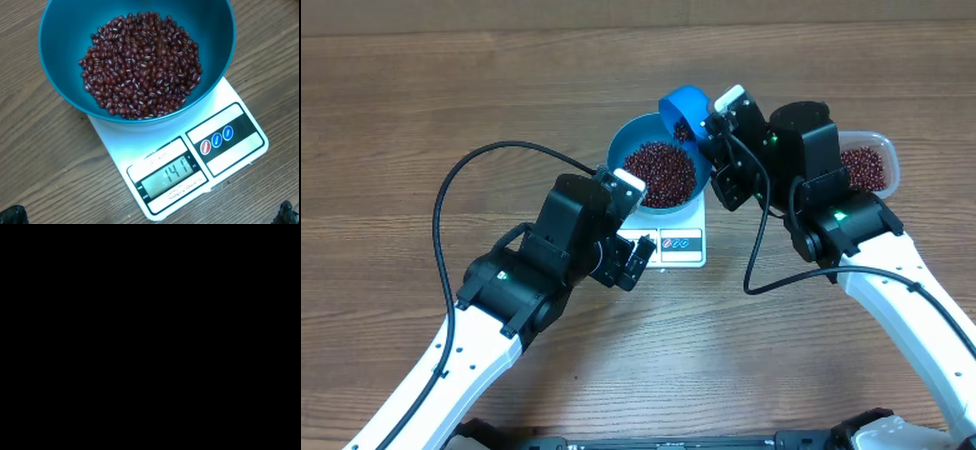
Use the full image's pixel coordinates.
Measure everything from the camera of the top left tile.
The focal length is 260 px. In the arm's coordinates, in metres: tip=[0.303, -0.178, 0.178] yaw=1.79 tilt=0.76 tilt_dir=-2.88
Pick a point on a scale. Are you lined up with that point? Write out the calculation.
Scale: at (233, 137)
Going straight down, the gripper lands at: (160, 213)
Offset right in the image ≈ 0.078 m
Offset up in the image ≈ 0.077 m
Image right, in the arm's axes = (cos(yaw), sin(yaw)) = (cos(1.79), sin(1.79)) = (-0.217, 0.976)
Image up, in the arm's axes = (-sin(yaw), cos(yaw)) = (-0.976, -0.217)
Move = offset right × image right + offset up × image up = 0.078 × (-0.217, 0.976) + 0.077 × (-0.976, -0.217) = (-0.092, 0.059) m
Goal = tip + move = (0.303, -0.178) + (-0.092, 0.059) = (0.211, -0.119) m
Length of the move = √((-0.092)² + 0.059²) = 0.109 m
Lined up (within 0.02 m)? 0.109 ≥ 0.02, so no
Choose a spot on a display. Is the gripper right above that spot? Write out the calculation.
Display: at (169, 177)
Going straight down, the gripper lands at: (160, 213)
Offset right in the image ≈ 0.009 m
Offset up in the image ≈ 0.036 m
Image right, in the arm's axes = (cos(yaw), sin(yaw)) = (cos(1.79), sin(1.79)) = (-0.217, 0.976)
Image up, in the arm's axes = (-sin(yaw), cos(yaw)) = (-0.976, -0.217)
Move = offset right × image right + offset up × image up = 0.009 × (-0.217, 0.976) + 0.036 × (-0.976, -0.217) = (-0.037, 0.001) m
Goal = tip + move = (0.303, -0.178) + (-0.037, 0.001) = (0.266, -0.177) m
Length of the move = √((-0.037)² + 0.001²) = 0.037 m
Lined up (within 0.02 m)? 0.037 ≥ 0.02, so no
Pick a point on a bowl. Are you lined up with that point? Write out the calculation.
Bowl: at (63, 35)
Going straight down, the gripper lands at: (160, 213)
Offset right in the image ≈ -0.092 m
Offset up in the image ≈ 0.163 m
Image right, in the arm's axes = (cos(yaw), sin(yaw)) = (cos(1.79), sin(1.79)) = (-0.217, 0.976)
Image up, in the arm's axes = (-sin(yaw), cos(yaw)) = (-0.976, -0.217)
Move = offset right × image right + offset up × image up = -0.092 × (-0.217, 0.976) + 0.163 × (-0.976, -0.217) = (-0.139, -0.125) m
Goal = tip + move = (0.303, -0.178) + (-0.139, -0.125) = (0.164, -0.303) m
Length of the move = √((-0.139)² + (-0.125)²) = 0.187 m
Lined up (within 0.02 m)? 0.187 ≥ 0.02, so no
